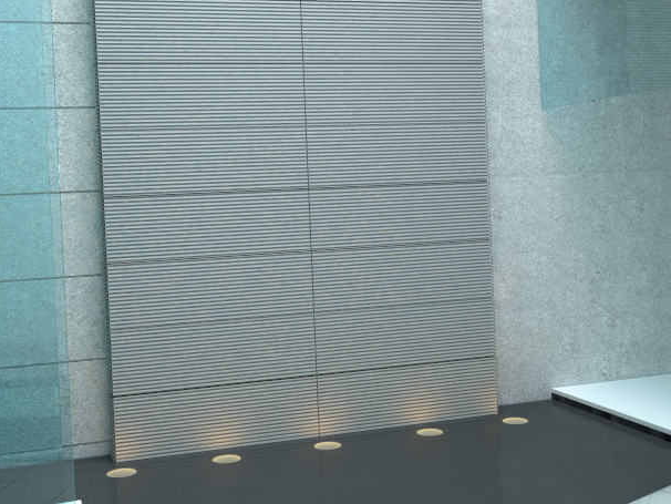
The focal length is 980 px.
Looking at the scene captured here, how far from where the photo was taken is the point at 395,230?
502 cm

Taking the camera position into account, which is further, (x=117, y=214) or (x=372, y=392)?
(x=372, y=392)

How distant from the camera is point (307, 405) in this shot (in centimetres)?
493

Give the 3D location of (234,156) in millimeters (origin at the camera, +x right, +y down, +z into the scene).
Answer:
(-490, -462, 4741)

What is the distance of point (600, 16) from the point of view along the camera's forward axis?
4.84m

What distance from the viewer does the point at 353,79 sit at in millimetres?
4918

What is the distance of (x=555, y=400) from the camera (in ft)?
18.1

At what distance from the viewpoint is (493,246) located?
5.41 metres

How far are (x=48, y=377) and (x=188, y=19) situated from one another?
7.55ft

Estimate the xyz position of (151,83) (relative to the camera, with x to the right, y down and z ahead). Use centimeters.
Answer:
(-87, -80, 461)

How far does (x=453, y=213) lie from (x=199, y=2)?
1669mm

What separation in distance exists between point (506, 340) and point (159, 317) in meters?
1.95

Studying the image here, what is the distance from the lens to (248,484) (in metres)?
4.22

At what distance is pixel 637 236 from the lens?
18.7 ft

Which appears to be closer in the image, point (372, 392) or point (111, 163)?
point (111, 163)

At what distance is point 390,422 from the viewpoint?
5.06 meters

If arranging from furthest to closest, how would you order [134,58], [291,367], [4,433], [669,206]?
1. [669,206]
2. [291,367]
3. [134,58]
4. [4,433]

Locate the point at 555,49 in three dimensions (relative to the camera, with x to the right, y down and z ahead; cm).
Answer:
(120, -110, 527)

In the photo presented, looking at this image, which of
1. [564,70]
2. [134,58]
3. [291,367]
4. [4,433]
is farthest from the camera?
[564,70]

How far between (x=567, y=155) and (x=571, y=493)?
2.24m

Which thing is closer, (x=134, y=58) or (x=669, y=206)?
(x=134, y=58)

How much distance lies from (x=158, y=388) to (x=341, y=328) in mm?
943

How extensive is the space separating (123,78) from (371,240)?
1.46m
